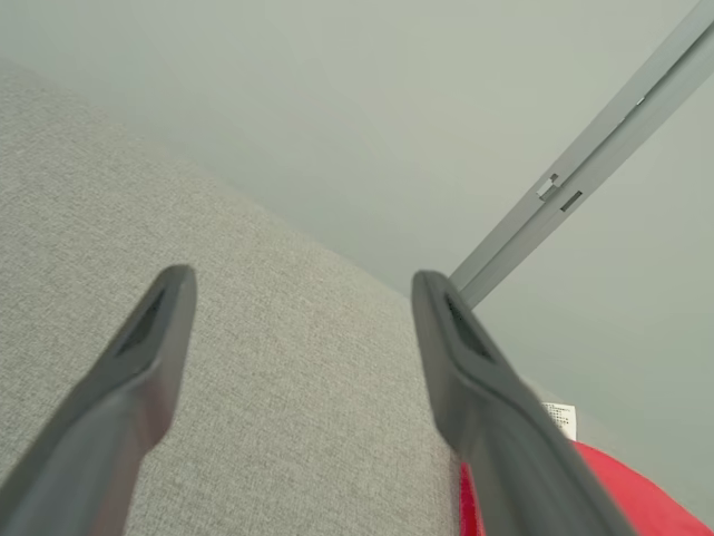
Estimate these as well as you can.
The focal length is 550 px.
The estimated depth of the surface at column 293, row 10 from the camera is 649 mm.
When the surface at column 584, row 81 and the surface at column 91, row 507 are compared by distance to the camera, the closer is the surface at column 91, row 507.
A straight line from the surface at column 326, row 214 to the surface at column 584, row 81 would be 363 mm long.
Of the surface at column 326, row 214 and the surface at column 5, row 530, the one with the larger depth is the surface at column 326, row 214.
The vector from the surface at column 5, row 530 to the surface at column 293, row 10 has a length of 687 mm.
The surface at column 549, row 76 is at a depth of 696 mm.
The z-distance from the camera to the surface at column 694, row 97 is 712 mm.
